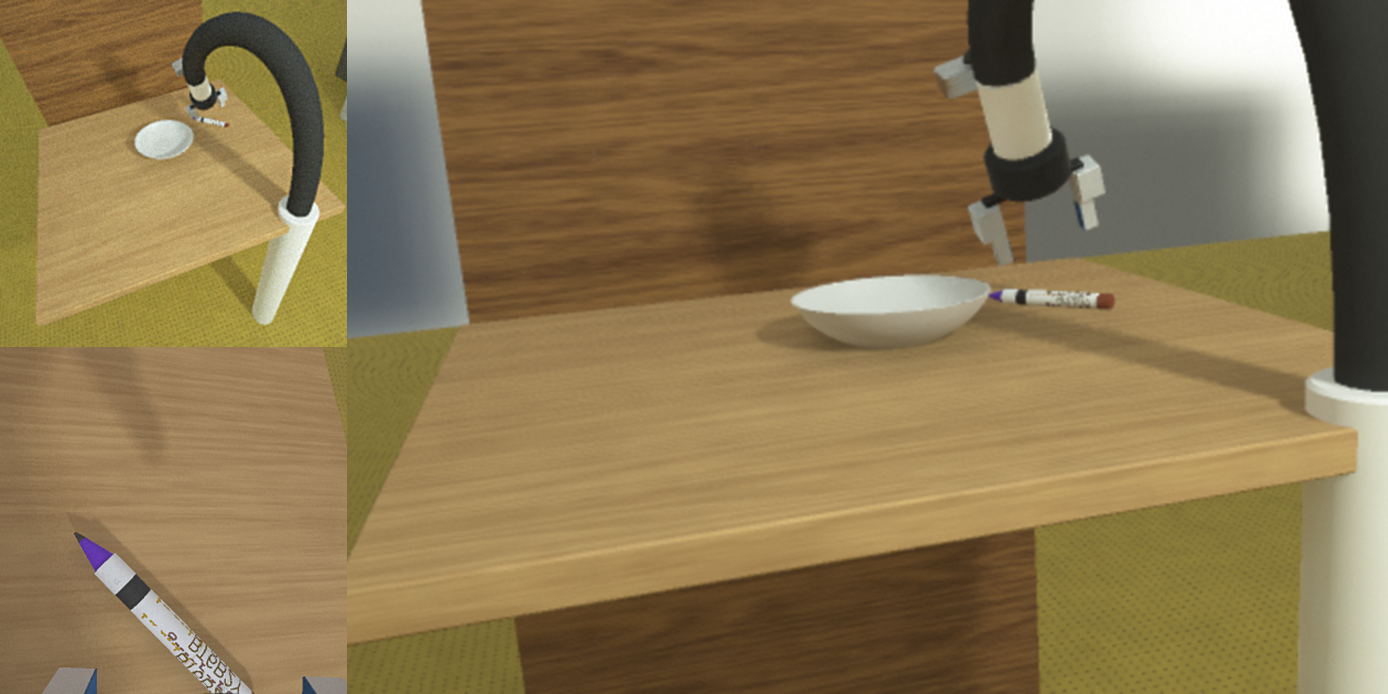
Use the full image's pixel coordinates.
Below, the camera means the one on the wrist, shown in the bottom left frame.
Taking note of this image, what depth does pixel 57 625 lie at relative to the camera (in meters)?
0.209

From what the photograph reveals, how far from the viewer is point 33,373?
0.247 meters

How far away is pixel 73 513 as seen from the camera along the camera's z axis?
0.229m

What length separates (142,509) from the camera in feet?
0.799

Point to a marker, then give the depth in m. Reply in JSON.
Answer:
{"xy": [162, 620], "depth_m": 0.211}
